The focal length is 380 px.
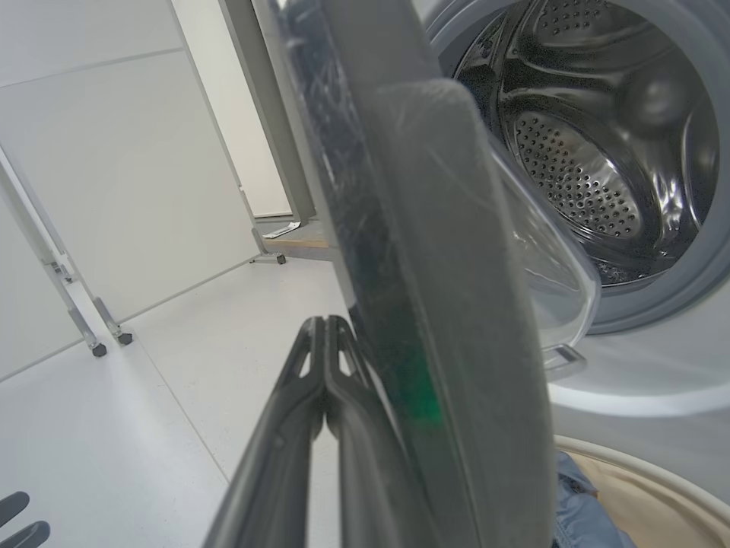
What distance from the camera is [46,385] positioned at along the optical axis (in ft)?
4.78

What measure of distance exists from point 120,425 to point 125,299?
0.96 m

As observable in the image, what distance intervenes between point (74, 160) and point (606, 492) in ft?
6.89

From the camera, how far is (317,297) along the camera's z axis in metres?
1.57

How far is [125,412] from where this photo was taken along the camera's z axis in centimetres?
110.9

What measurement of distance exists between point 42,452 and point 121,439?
0.29 metres

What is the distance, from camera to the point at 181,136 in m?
1.85

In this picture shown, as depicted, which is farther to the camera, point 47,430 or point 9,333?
point 9,333

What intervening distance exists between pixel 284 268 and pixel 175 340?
722 millimetres

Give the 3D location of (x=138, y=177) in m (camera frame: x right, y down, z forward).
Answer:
(-1.131, -0.482, 1.752)

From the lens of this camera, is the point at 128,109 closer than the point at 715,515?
No

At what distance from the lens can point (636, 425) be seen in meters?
0.38

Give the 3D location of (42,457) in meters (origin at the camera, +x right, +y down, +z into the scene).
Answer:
(-0.943, 0.541, 0.978)

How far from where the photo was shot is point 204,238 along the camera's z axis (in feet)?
6.61

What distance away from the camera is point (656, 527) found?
14.39 inches

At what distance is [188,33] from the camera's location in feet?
6.59

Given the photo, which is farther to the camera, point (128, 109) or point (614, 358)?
point (128, 109)

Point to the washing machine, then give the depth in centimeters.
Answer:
[678, 366], 34.3 centimeters
